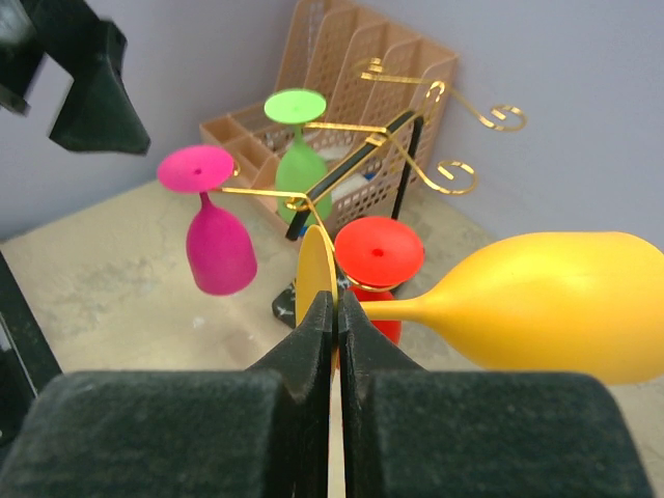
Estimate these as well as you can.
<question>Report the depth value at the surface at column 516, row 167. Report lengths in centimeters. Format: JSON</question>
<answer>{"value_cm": 69}</answer>
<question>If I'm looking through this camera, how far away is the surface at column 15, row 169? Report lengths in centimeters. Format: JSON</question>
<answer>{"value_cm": 66}</answer>
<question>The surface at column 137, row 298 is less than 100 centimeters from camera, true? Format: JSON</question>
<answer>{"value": true}</answer>
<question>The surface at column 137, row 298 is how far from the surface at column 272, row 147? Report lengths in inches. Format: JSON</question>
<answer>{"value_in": 16}</answer>
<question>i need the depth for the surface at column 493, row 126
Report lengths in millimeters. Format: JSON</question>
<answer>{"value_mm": 678}</answer>
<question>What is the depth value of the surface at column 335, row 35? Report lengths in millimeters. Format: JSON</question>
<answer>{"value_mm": 776}</answer>
